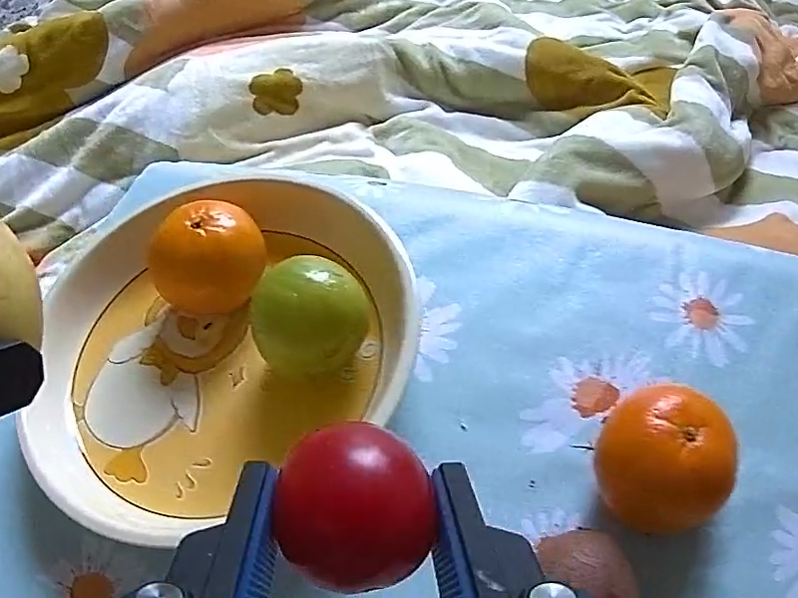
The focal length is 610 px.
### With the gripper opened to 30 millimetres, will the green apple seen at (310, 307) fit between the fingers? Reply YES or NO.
NO.

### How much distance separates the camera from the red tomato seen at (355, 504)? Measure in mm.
100 millimetres.

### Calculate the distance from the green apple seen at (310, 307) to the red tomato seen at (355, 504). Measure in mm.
150 millimetres.

